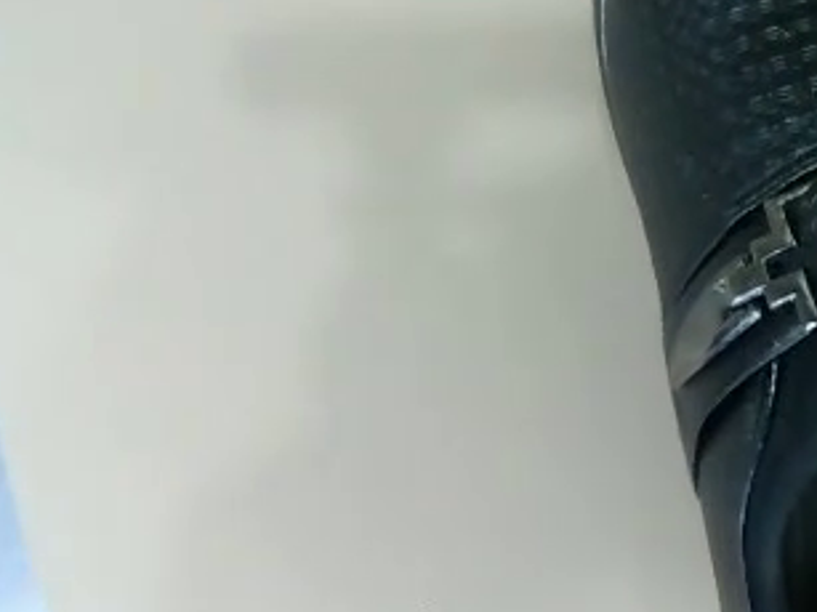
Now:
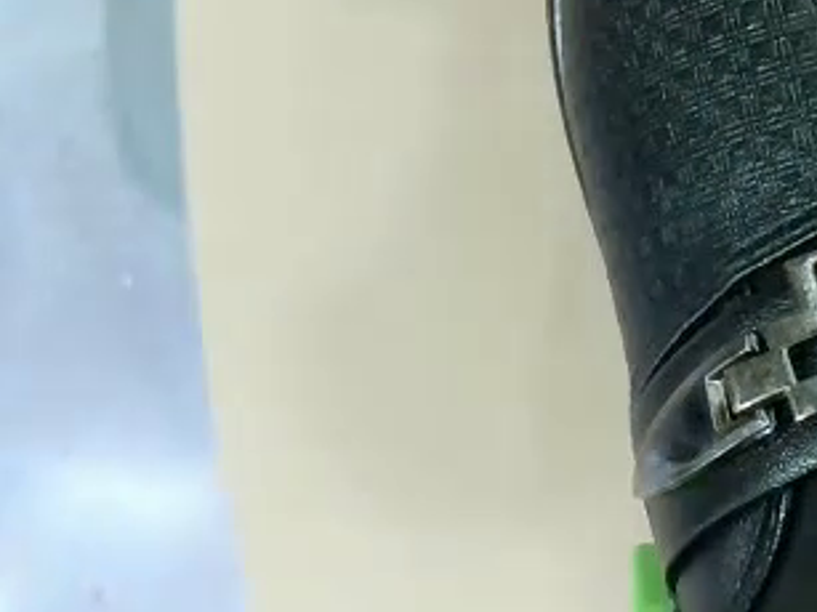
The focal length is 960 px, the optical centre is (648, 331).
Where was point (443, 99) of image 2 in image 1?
[271, 380]
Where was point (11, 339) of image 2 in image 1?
out of view
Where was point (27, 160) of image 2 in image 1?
out of view
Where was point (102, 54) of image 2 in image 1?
hidden
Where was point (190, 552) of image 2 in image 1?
out of view
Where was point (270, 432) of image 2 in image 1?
out of view
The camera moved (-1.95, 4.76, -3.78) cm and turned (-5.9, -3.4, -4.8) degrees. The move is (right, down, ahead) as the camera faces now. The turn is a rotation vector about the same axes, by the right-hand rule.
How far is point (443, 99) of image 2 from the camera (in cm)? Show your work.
Match in image 1: (271, 380)
Lens distortion: too large to triangulate
Depth by eye: about 26.3 cm
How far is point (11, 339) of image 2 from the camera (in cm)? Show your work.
Match in image 1: out of view, so can't triangulate
Depth by eye: about 119.9 cm
